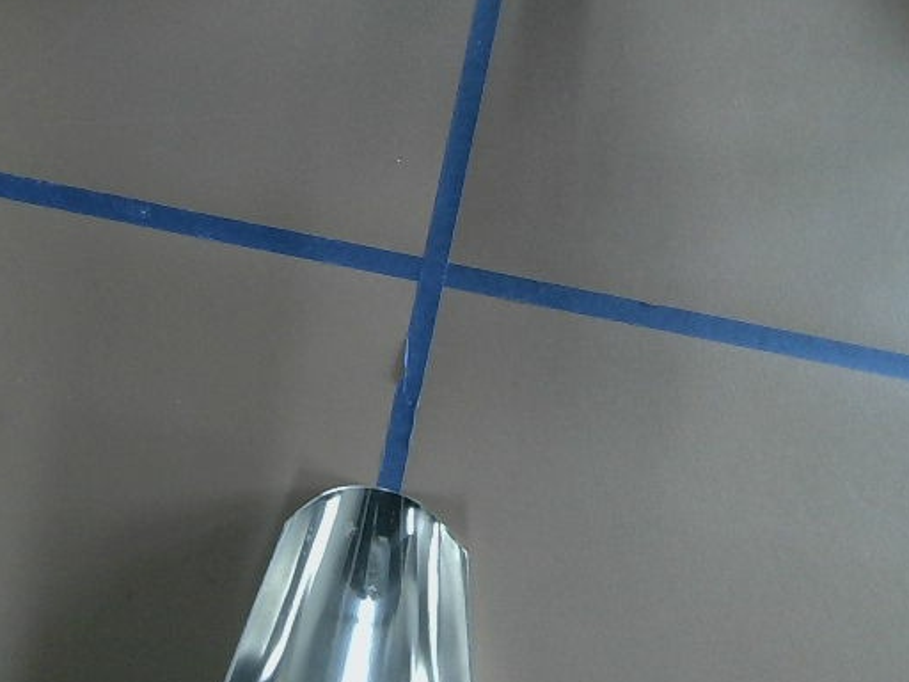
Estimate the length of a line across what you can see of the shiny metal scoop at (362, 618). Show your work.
Physical span ≈ 8.4 cm
Endpoints: (249, 618), (467, 618)
Span in pixels = 467 - 249 = 218 px
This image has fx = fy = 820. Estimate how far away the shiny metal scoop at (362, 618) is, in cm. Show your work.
Distance from the camera = focal length * physical span / span in pixels = 820 * 8.4 / 218 = 31.6 cm
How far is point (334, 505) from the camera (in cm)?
31.9
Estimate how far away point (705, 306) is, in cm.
33.5
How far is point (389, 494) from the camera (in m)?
0.325
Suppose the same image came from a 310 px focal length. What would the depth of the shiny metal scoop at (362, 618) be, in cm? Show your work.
Distance from the camera = focal length * physical span / span in pixels = 310 * 8.4 / 218 = 11.9 cm
